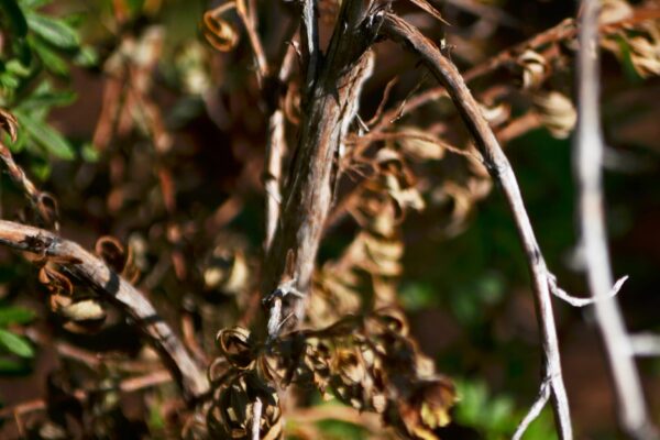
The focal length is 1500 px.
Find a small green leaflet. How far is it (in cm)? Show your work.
Position in the image: (46, 136)
Edges: (14, 112), (74, 157)
Size in the image = √((74 − 14)² + (157 − 112)²) = 75 px
True size ≈ 2.0 cm
Depth = focal length × true size / size in the image = 1500 × 2.0 / 75 = 40.0 cm
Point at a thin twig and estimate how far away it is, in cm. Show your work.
Position in the image: (583, 300)
Edges: (550, 292), (618, 292)
Size in the image = 618 − 550 = 68 px
True size ≈ 1.4 cm
Depth = focal length × true size / size in the image = 1500 × 1.4 / 68 = 30.9 cm
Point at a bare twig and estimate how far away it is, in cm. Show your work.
Position in the image: (275, 156)
Edges: (266, 251), (288, 46)
Size in the image = √((288 − 266)² + (251 − 46)²) = 206 px
True size ≈ 5.1 cm
Depth = focal length × true size / size in the image = 1500 × 5.1 / 206 = 37.1 cm
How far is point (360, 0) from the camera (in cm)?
32.0
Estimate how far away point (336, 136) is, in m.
0.334
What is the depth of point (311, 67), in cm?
33.1
